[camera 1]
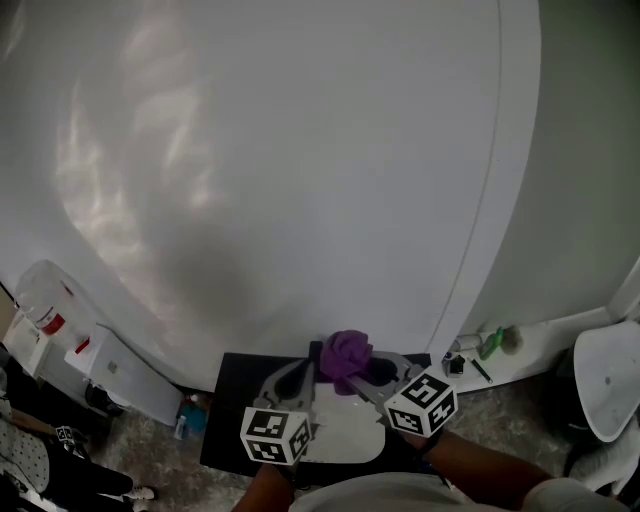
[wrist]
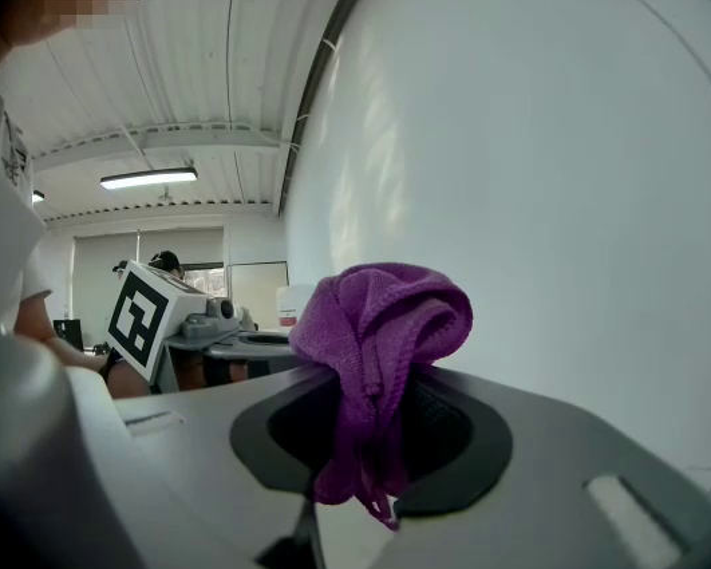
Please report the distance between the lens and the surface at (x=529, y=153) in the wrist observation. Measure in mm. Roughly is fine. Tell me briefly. Around 178 millimetres.
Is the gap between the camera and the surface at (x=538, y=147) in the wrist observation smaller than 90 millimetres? no
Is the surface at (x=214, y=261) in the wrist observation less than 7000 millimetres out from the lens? yes
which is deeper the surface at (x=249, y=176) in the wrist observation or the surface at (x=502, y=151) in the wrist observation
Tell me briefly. The surface at (x=249, y=176) in the wrist observation sits farther back.
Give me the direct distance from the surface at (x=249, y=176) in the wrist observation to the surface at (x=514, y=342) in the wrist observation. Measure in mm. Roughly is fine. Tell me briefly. roughly 3483 millimetres
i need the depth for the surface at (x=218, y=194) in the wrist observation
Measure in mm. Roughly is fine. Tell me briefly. The depth is 3043 millimetres.
